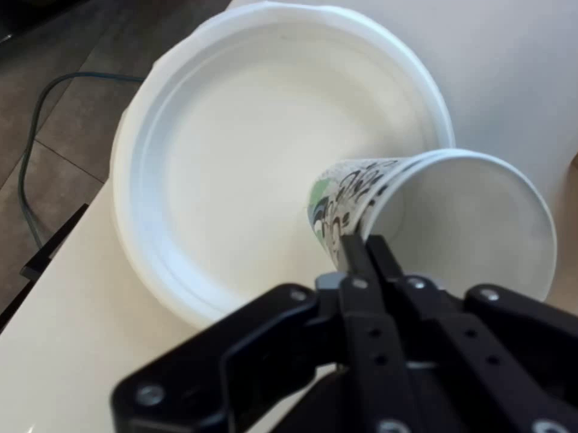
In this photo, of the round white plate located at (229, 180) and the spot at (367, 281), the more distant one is the round white plate located at (229, 180).
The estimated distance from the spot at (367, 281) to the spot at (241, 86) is seven inches.
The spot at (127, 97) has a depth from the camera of forty-two inches.
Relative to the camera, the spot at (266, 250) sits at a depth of twelve inches.
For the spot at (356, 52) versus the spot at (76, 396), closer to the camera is the spot at (356, 52).
